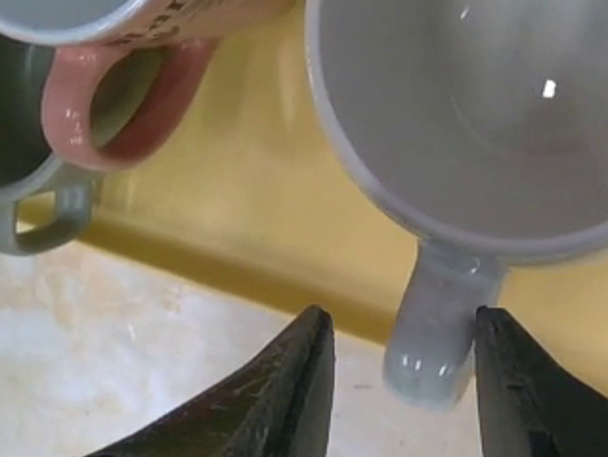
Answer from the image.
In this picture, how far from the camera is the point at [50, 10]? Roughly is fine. 16 cm.
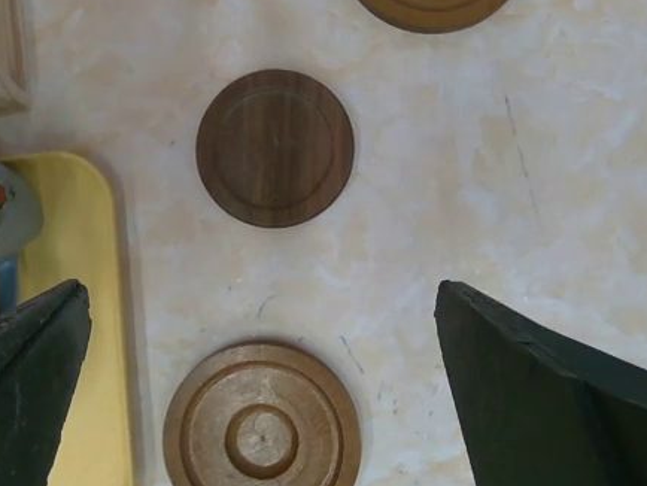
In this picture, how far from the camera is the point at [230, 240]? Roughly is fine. 33 cm.
